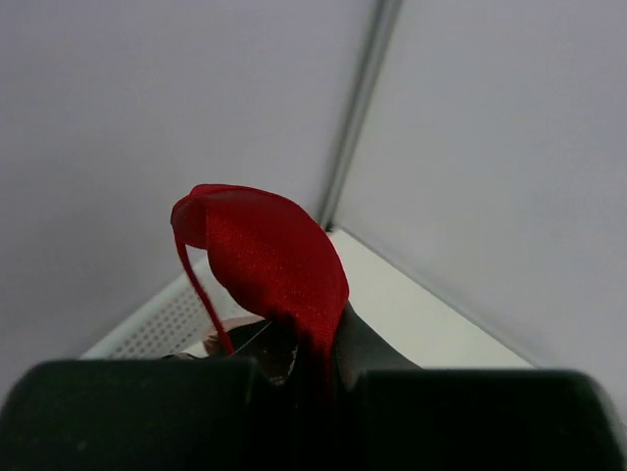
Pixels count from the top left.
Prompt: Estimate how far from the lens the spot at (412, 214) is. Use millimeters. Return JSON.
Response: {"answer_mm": 650}

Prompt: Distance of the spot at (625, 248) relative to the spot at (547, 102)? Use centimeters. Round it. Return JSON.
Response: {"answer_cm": 20}

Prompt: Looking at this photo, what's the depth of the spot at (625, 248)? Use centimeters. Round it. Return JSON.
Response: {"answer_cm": 47}

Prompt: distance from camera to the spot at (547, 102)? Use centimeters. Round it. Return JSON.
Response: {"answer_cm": 45}

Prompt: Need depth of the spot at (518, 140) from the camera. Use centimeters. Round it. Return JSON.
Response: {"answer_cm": 49}

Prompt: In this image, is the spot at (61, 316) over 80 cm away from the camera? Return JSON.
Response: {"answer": false}

